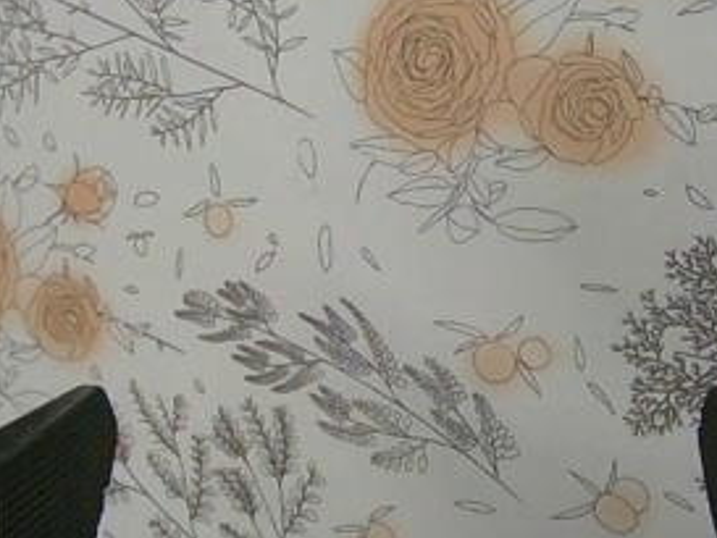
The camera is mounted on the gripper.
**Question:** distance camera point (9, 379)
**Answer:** 33.5 centimeters

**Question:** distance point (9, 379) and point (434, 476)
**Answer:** 14.7 centimeters

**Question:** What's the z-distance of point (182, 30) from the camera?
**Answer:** 29.6 centimeters

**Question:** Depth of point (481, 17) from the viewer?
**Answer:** 25.6 centimeters

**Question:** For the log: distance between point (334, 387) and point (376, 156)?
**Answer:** 6.4 centimeters

